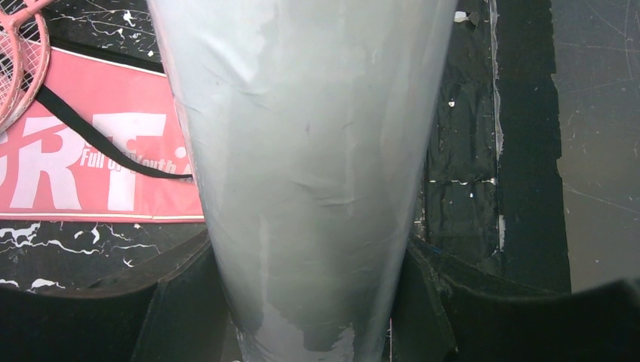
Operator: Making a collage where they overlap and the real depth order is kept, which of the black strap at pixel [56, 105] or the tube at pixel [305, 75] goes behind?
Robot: The black strap.
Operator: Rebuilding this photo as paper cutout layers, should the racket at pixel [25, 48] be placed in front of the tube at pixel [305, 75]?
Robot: No.
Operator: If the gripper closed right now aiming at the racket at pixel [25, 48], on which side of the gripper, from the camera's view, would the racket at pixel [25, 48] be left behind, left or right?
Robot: Left.
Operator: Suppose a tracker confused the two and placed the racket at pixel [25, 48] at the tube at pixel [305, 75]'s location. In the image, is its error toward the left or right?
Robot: Right.
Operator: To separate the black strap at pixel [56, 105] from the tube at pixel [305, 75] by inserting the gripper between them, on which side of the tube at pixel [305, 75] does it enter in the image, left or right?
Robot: Left.
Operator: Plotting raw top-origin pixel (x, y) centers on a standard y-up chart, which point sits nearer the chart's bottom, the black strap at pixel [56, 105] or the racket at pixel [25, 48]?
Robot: The racket.
